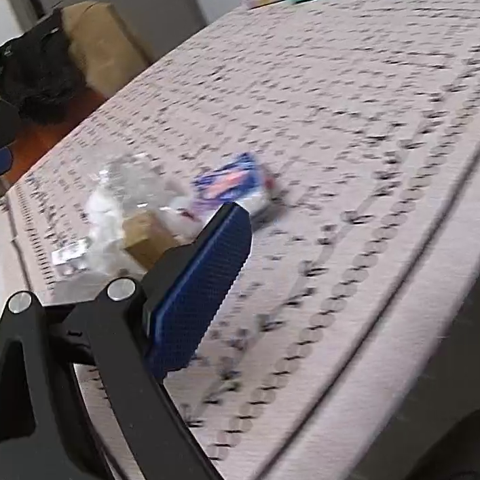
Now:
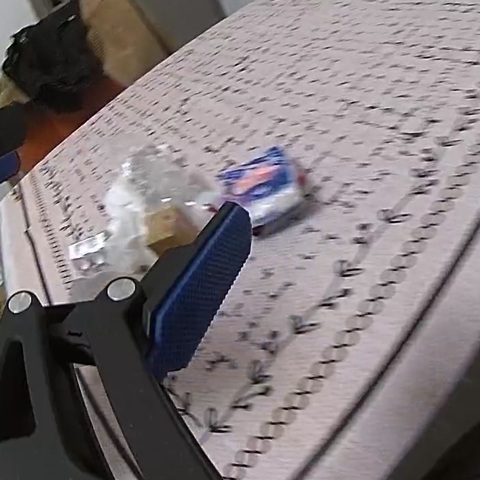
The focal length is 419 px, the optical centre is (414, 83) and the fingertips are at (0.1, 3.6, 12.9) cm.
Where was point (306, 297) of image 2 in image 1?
[273, 296]
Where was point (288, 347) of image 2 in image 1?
[256, 345]
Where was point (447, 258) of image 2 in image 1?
[406, 257]
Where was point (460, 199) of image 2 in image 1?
[421, 200]
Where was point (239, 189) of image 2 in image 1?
[210, 194]
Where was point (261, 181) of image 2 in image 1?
[231, 186]
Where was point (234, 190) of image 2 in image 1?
[206, 195]
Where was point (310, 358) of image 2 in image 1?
[276, 355]
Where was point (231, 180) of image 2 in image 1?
[204, 186]
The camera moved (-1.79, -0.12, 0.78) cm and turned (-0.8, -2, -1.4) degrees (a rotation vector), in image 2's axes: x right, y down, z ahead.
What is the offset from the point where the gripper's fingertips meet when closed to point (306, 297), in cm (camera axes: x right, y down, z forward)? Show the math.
Match in image 1: (273, 296)
Lens distortion: too large to triangulate
Depth by eye ≈ 22.4 cm
Right of the camera ≈ -6.5 cm
Down from the camera ≈ 13.0 cm
Offset = (right, down, depth) - fingertips = (-6.5, 13.0, 22.4) - (0.1, 3.6, 12.9) = (-6.6, 9.4, 9.5) cm
Between the fingers? no
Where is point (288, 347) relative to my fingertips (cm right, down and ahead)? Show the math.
Match in image 1: (256, 345)
Lens distortion: too large to triangulate
Depth by eye ≈ 19.5 cm
Right of the camera ≈ -7.1 cm
Down from the camera ≈ 15.0 cm
Offset = (right, down, depth) - fingertips = (-7.1, 15.0, 19.5) - (0.1, 3.6, 12.9) = (-7.2, 11.4, 6.6) cm
Between the fingers? no
